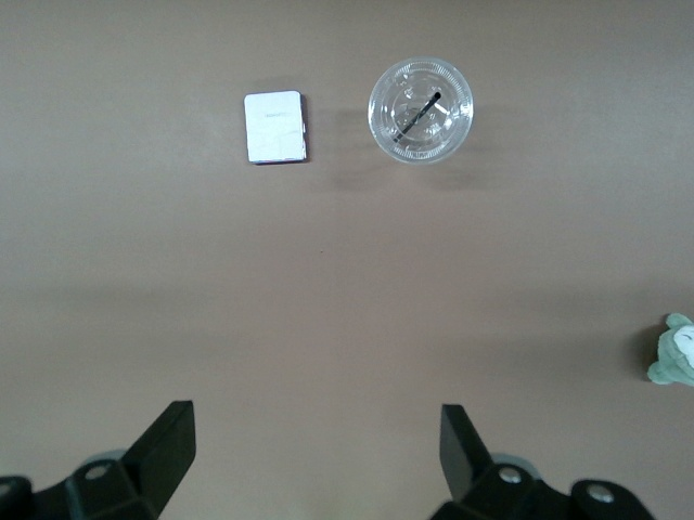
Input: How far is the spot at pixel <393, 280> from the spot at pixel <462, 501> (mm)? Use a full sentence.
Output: The segment joining the spot at pixel <393, 280> and the spot at pixel <462, 501> has a length of 478mm.
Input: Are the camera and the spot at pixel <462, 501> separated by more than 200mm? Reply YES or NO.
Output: NO
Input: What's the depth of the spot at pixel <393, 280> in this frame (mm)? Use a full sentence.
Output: Looking through the camera, the spot at pixel <393, 280> is about 569mm away.
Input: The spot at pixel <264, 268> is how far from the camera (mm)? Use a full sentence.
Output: The estimated depth of the spot at pixel <264, 268> from the camera is 584mm.
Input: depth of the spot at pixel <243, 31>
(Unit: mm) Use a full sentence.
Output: Looking through the camera, the spot at pixel <243, 31> is about 534mm away.
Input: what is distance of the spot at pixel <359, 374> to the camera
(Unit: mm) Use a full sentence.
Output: In this image, the depth of the spot at pixel <359, 374> is roughly 597mm.
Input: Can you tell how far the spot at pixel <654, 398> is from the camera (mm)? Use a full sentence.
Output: In this image, the depth of the spot at pixel <654, 398> is roughly 562mm.
